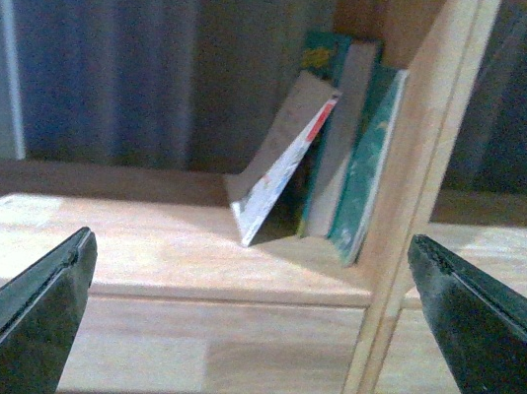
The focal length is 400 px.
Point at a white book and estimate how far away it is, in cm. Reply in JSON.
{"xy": [338, 138], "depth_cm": 45.4}
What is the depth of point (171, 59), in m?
0.701
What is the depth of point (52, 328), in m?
0.080
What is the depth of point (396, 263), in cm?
39.6
